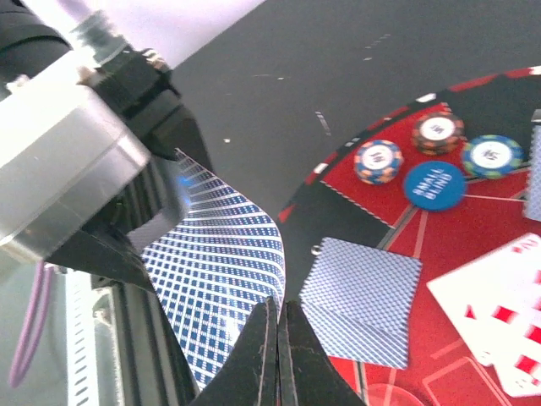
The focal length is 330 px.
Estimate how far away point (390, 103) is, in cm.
35.1
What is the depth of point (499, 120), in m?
0.291
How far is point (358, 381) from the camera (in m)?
0.243
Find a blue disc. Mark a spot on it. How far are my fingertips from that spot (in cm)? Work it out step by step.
Where the fingertips would meet: at (276, 319), depth ≈ 9.6 cm
Blue disc: at (434, 185), depth ≈ 28.4 cm
Ahead = object depth - fingertip depth = 28.4 - 9.6 = 18.8 cm
Right of the fingertips ≈ 14.2 cm
Down from the fingertips ≈ -4.9 cm
Total distance = √(ahead² + right² + down²) = √(18.8² + 14.2² + (-4.9)²) = 24.1 cm
